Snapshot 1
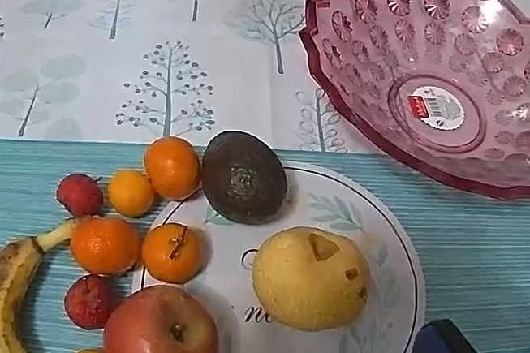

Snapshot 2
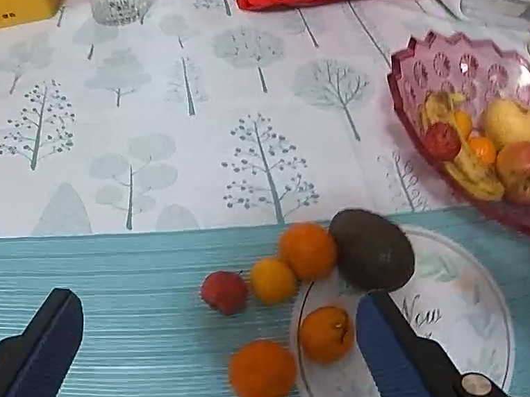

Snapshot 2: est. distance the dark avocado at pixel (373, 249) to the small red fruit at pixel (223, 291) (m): 0.11
